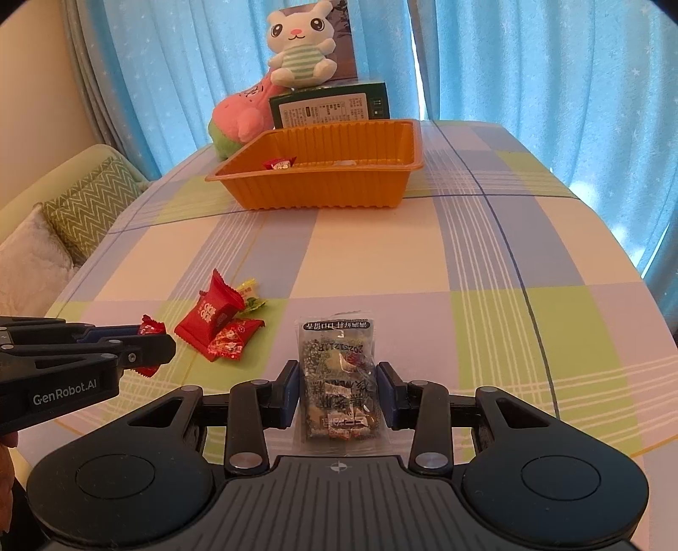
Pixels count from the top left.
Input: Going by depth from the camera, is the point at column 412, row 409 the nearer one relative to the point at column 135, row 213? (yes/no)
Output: yes
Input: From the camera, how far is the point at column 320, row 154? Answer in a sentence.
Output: It's about 499 millimetres away.
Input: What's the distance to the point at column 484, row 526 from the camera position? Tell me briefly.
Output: Roughly 38 millimetres.
